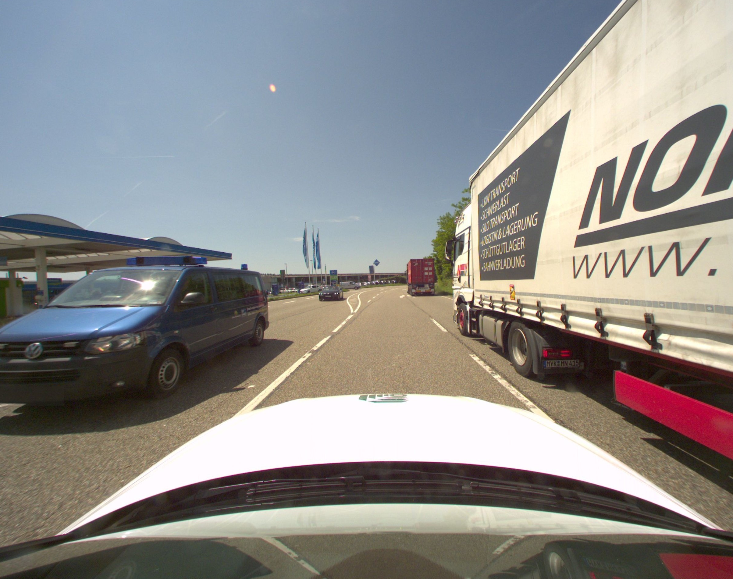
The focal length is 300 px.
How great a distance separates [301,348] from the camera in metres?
7.10

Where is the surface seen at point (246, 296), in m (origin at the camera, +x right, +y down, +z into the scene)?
(-2.71, 0.16, 6.85)

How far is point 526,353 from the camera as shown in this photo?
15.0 ft

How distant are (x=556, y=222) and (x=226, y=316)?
5.76 metres

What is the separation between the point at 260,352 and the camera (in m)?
6.87

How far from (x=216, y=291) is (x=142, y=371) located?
63.9 inches

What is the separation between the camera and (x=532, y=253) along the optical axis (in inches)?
155

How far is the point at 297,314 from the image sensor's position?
50.3 feet

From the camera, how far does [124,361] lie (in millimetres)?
4258

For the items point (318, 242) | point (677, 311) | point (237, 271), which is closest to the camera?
point (677, 311)

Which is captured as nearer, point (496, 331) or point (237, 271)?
point (496, 331)

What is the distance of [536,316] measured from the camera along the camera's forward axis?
400cm

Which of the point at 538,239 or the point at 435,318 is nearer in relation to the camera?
the point at 538,239

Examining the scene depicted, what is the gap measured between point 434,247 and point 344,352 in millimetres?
53566

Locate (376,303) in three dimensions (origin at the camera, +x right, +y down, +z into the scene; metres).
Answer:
(0.89, 1.03, 23.31)

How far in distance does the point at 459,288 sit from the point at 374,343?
3.05 meters

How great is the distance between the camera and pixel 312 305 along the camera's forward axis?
2142cm

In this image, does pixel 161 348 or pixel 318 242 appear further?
pixel 318 242

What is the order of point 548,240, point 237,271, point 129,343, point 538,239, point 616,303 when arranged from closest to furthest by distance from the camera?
1. point 616,303
2. point 548,240
3. point 538,239
4. point 129,343
5. point 237,271

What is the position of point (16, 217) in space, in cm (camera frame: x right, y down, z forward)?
(-1779, -367, 1581)

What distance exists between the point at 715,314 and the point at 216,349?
6.38 metres

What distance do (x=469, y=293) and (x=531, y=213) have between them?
3.78 m

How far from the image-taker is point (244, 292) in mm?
7282
